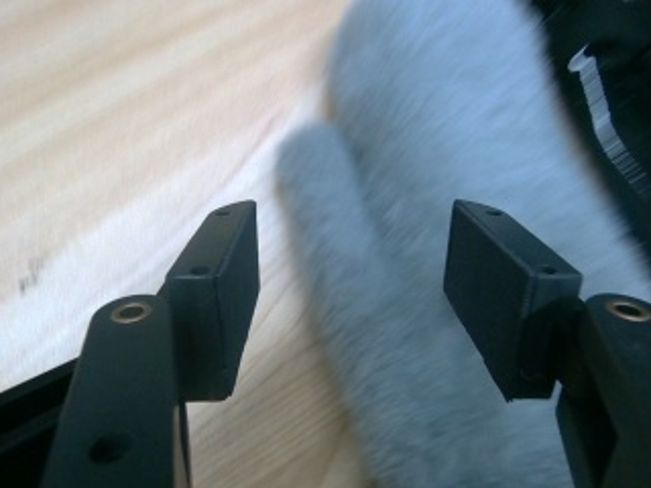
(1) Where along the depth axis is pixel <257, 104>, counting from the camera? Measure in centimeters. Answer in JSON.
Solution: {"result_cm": 16.8}
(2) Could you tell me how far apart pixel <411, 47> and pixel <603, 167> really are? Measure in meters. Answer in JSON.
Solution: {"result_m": 0.085}
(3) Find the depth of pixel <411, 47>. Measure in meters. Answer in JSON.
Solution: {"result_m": 0.170}
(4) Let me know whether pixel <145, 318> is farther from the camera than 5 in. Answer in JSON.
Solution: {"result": false}
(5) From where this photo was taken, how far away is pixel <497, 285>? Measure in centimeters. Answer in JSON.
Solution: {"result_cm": 8.8}
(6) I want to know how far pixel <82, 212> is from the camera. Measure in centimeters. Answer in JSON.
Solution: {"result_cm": 14.6}
